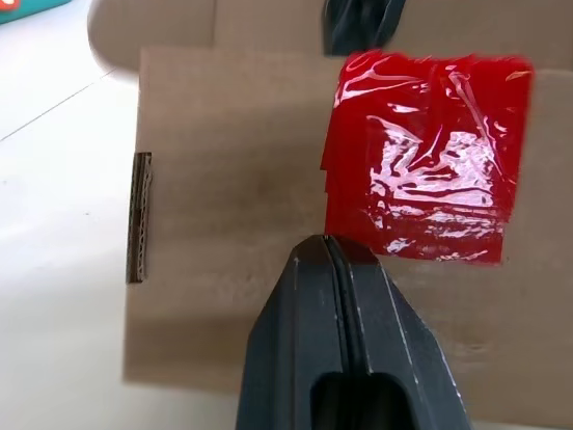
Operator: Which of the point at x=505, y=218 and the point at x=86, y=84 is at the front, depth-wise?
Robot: The point at x=505, y=218.
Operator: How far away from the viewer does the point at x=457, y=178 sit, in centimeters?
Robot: Approx. 9.8 cm.
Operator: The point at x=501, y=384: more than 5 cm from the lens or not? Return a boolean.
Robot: True
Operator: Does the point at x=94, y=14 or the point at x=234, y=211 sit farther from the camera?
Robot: The point at x=94, y=14.
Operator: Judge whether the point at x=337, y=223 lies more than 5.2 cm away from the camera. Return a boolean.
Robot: True
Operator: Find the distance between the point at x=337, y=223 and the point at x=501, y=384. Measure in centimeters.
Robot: Approx. 5.6 cm.
